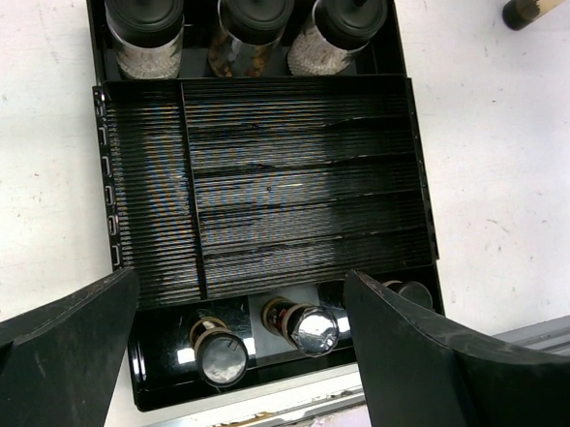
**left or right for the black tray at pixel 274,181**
Right.

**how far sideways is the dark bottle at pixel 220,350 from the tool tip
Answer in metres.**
Left 0.020 m.

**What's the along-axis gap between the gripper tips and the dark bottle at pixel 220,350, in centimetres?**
About 3.4 cm.

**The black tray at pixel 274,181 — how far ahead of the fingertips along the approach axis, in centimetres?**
About 22.9 cm.

